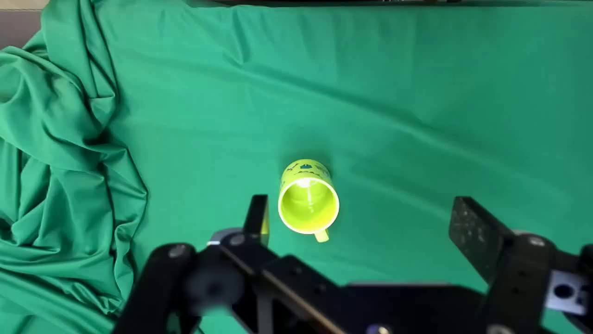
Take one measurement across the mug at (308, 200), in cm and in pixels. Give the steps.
Real size ≈ 11.7 cm
Endpoints: (305, 234), (314, 159)
Size in the image = √((314 − 305)² + (234 − 159)²) = 76 px
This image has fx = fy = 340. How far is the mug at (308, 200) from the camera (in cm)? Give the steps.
Distance from the camera = focal length × real size / size in the image = 340 × 11.7 / 76 = 52.3 cm
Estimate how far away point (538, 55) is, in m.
0.507
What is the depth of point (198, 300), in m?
0.111
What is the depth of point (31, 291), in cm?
56.6
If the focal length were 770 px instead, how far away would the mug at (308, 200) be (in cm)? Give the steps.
Distance from the camera = focal length × real size / size in the image = 770 × 11.7 / 76 = 118.5 cm
